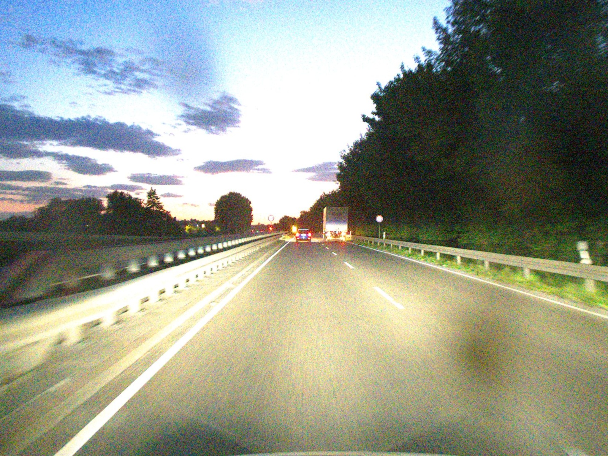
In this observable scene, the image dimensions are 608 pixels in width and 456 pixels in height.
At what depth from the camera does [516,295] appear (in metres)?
14.8

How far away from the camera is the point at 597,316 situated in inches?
441

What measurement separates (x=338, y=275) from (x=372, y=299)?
7365 mm

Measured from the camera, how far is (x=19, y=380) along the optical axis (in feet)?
18.3

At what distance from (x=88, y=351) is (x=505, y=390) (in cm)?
459

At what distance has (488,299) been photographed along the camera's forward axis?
547 inches

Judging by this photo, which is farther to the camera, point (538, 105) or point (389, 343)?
point (538, 105)

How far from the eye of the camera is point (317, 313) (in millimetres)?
11272

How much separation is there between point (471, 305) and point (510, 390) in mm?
6846

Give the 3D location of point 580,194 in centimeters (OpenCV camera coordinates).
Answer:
(823, -95, 1805)

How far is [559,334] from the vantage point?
30.3 feet

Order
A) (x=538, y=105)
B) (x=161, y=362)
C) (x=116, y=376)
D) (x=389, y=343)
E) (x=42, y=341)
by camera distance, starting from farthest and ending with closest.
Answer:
(x=538, y=105) > (x=389, y=343) > (x=161, y=362) > (x=116, y=376) > (x=42, y=341)

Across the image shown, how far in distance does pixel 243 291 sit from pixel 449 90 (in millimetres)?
16917

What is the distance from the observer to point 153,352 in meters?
7.70

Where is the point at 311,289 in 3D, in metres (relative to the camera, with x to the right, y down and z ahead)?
(0.20, 1.52, 15.90)

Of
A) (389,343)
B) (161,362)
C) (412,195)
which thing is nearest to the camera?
(161,362)

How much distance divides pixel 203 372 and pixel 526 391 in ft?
10.9

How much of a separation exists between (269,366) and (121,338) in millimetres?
2179

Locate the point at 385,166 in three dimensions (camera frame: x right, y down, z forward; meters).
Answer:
(5.97, -4.30, 44.85)

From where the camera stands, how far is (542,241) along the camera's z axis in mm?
24400

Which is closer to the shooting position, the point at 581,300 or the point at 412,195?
the point at 581,300

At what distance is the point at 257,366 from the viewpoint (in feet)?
22.6

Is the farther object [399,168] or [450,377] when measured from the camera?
[399,168]
